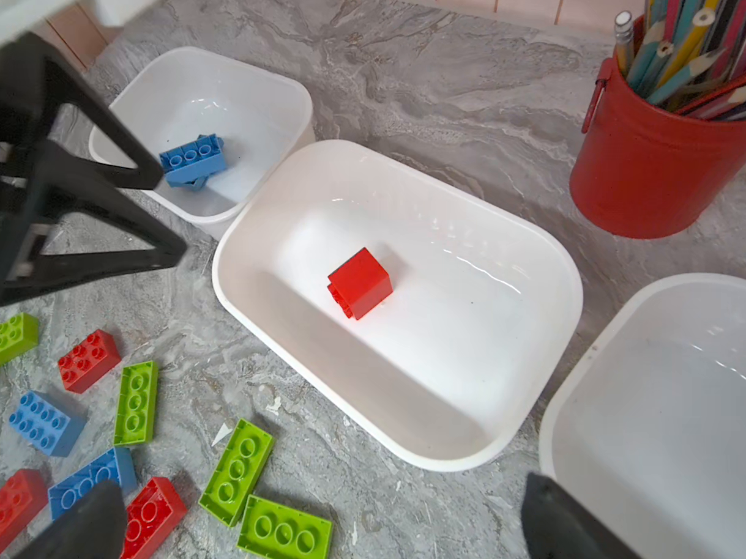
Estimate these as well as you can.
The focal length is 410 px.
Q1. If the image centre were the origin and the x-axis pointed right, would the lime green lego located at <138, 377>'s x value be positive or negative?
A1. negative

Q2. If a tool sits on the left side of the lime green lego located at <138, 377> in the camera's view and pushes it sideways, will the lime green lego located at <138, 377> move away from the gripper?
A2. no

